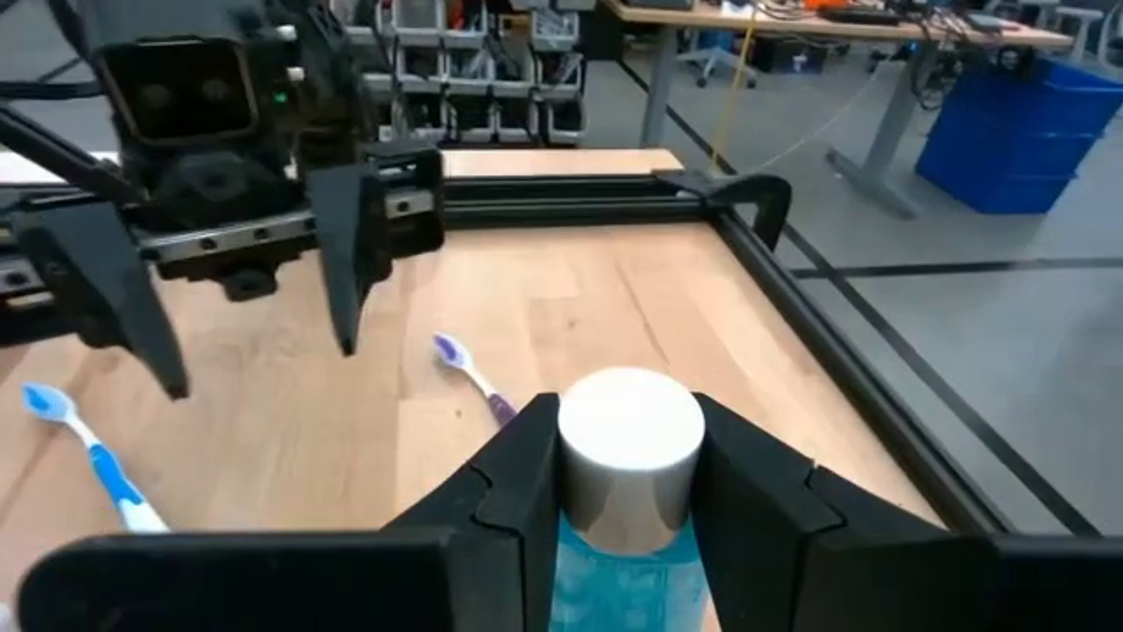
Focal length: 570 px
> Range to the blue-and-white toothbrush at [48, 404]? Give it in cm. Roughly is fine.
It's roughly 32 cm from the lens.
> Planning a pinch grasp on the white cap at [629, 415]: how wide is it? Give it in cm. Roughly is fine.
Looks like 2 cm.
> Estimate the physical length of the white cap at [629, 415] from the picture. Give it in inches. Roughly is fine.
1 in.
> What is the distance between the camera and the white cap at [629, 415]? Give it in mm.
About 86 mm.
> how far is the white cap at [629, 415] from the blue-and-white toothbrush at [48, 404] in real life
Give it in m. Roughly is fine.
That's roughly 0.38 m.
